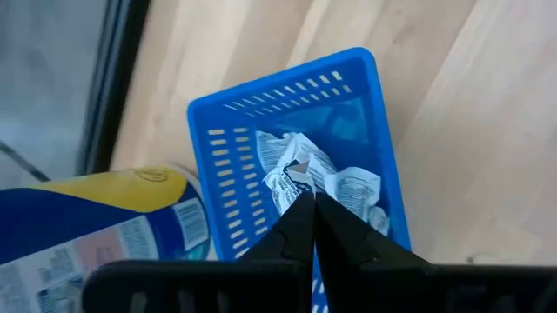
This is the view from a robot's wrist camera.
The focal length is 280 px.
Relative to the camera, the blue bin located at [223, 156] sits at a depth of 192 mm.
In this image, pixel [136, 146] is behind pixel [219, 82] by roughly 43 mm.
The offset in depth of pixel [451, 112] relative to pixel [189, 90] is -73 mm.
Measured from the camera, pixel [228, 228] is 186 mm away.
